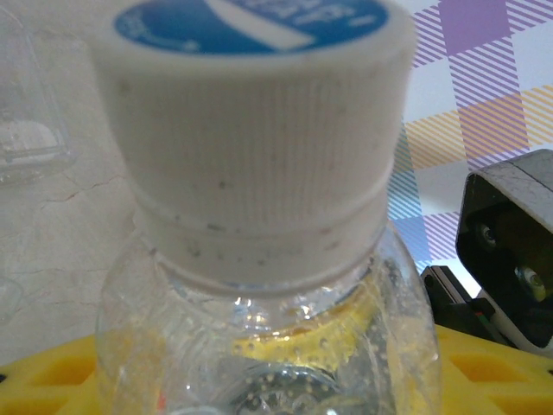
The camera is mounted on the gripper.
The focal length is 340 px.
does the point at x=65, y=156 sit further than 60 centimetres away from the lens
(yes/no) No
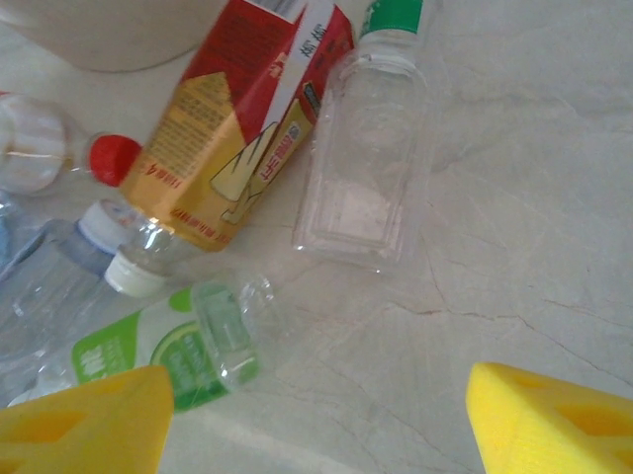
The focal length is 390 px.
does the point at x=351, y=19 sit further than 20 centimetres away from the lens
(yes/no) Yes
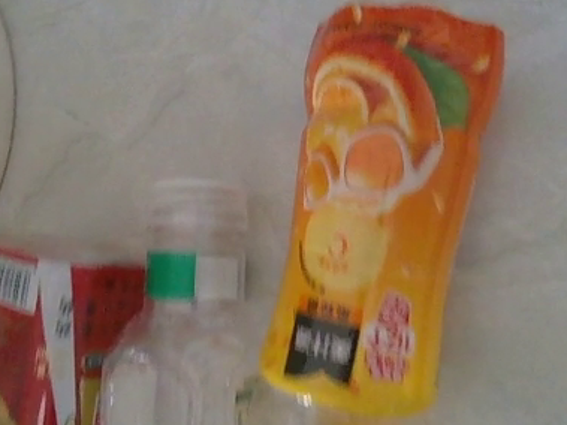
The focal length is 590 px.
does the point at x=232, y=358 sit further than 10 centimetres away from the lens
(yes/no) Yes
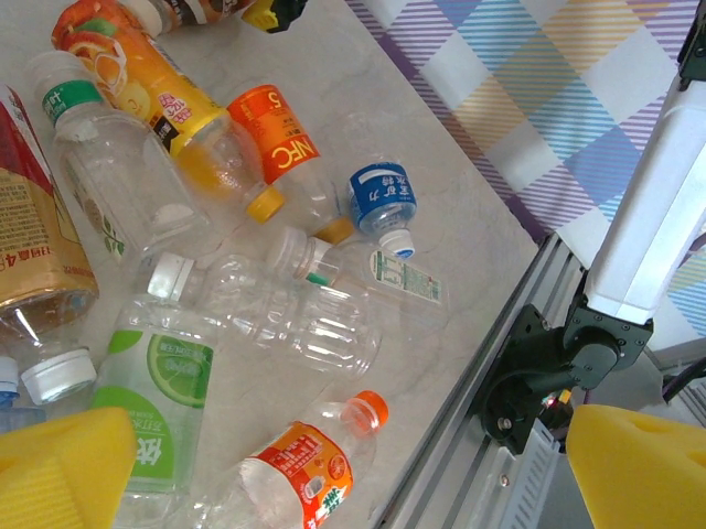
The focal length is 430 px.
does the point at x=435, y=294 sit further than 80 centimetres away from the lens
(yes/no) No
